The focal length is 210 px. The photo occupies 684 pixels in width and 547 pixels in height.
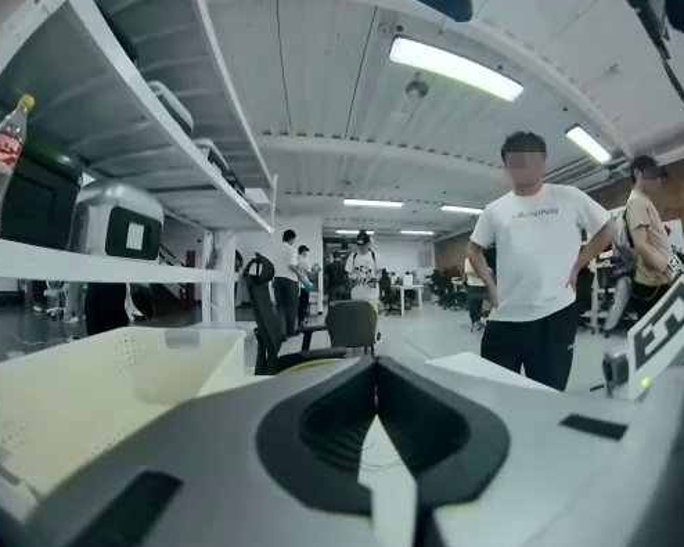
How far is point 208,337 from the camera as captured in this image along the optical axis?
35.1cm

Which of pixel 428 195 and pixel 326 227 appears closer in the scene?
pixel 428 195

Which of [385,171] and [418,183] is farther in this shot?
[418,183]

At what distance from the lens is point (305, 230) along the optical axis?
4.801 meters

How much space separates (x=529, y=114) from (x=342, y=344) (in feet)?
10.662

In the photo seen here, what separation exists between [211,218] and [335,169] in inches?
96.19

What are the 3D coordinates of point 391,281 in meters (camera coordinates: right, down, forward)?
(1.110, 0.199, 4.674)

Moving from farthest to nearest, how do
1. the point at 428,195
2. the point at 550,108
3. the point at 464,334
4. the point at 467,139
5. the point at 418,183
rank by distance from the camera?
1. the point at 428,195
2. the point at 418,183
3. the point at 464,334
4. the point at 467,139
5. the point at 550,108

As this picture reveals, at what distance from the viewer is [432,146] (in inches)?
97.22

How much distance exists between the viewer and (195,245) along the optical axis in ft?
11.931

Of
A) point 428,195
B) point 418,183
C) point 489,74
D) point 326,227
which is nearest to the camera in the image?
point 489,74

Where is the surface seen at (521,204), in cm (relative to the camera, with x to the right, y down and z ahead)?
(77.4, -29.7, 68.0)

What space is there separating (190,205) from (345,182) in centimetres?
306.8

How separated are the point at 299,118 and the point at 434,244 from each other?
13.947ft

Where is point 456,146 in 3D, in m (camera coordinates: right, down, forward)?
(1.584, -1.825, 2.380)

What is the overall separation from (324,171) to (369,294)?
220.3cm

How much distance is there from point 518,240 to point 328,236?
4.421 m

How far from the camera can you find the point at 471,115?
1.744 meters

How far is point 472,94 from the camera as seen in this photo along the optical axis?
56.76 inches

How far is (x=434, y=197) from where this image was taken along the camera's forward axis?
4.046 metres

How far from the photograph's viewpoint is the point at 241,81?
1475 millimetres

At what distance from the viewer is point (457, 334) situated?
296.1 centimetres
